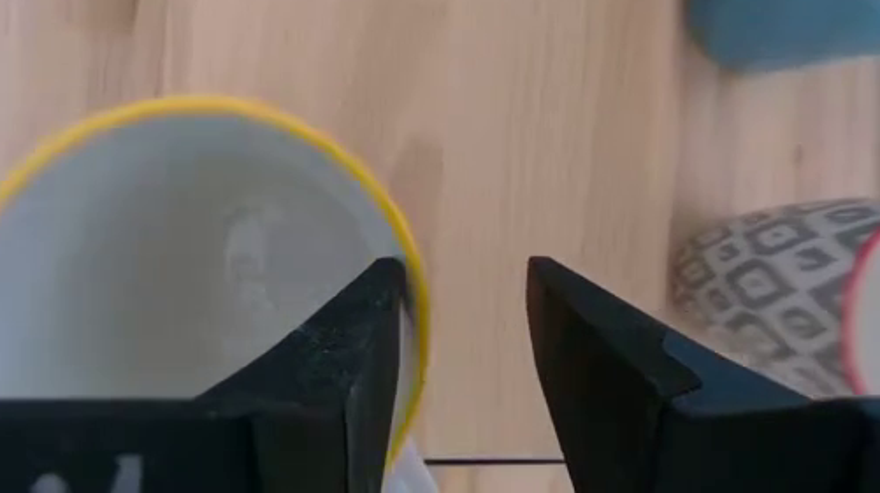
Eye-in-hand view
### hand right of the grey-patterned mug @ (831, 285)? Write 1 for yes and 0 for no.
0

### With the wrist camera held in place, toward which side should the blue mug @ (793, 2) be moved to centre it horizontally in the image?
left

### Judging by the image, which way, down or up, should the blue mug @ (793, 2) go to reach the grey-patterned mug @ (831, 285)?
down

